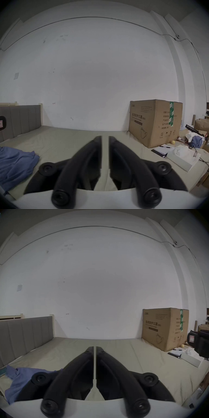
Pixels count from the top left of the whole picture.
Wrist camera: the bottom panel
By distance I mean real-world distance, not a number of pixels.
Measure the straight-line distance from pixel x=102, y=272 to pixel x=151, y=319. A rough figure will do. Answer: Approximately 1062 mm
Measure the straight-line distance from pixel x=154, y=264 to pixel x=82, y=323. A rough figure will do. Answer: Approximately 1948 mm
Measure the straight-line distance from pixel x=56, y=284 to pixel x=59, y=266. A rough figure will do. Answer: Approximately 375 mm
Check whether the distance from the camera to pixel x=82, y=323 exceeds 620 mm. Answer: Yes
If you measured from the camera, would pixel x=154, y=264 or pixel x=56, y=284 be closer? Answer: Pixel x=56, y=284
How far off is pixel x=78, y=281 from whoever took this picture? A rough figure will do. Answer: Approximately 1128 mm
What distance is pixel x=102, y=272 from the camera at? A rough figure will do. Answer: Approximately 1167 mm
